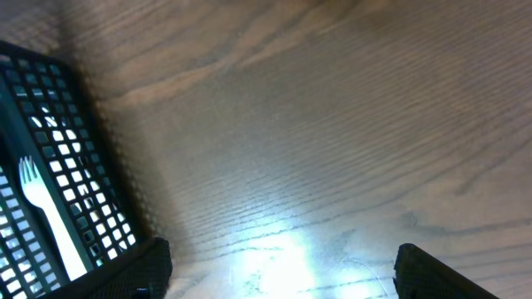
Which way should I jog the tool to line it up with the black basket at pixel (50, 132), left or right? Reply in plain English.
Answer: Left, I think.
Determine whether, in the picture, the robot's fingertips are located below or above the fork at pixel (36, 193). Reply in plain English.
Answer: In the picture, the robot's fingertips are below the fork at pixel (36, 193).
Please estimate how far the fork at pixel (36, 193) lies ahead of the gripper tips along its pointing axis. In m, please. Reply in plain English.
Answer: 0.173 m more.
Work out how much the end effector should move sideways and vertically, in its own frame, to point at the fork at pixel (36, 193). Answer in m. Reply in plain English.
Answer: Shift 0.248 m to the left and 0.081 m down.
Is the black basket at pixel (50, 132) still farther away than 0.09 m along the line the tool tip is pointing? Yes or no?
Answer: yes
